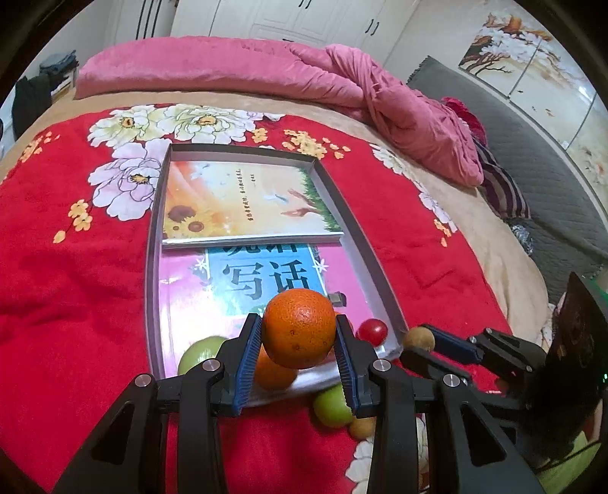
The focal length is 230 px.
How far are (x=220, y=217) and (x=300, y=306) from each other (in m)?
0.171

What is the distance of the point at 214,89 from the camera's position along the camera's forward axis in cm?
47.2

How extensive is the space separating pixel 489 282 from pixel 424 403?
0.496m

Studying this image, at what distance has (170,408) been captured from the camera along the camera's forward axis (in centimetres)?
6.0

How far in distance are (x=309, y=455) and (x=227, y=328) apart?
5.20 inches

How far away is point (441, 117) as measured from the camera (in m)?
0.645

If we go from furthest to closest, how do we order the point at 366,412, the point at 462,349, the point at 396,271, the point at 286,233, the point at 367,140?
1. the point at 367,140
2. the point at 396,271
3. the point at 286,233
4. the point at 462,349
5. the point at 366,412

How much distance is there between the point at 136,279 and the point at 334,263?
21.2cm

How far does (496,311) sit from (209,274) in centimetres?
49.3

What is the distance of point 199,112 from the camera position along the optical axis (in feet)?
1.150

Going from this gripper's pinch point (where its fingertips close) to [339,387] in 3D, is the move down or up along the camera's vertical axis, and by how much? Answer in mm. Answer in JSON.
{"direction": "down", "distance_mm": 61}

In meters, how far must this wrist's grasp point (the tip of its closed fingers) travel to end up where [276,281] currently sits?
0.101

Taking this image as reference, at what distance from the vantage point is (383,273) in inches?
9.70

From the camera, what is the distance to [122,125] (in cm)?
25.8

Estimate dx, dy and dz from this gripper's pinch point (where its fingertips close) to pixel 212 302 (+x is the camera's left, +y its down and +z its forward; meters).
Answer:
(0.075, 0.002, 0.062)

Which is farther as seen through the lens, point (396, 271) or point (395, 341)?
point (396, 271)

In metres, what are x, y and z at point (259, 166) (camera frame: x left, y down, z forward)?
(0.057, -0.135, 0.315)

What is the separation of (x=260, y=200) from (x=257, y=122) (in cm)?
22.3

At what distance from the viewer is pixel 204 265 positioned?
0.686 ft

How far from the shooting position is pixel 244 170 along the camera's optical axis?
0.975 ft

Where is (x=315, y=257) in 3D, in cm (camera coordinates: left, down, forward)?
(-1.9, -0.3, 26.5)

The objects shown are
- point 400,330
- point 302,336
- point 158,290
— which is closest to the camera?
point 302,336

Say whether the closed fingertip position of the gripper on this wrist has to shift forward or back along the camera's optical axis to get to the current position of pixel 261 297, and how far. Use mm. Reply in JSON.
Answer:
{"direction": "forward", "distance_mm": 82}

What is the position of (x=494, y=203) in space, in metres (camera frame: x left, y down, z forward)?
(-0.935, -0.271, 0.814)

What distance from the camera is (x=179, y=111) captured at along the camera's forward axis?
1.080 feet

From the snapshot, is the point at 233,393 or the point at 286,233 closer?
the point at 233,393
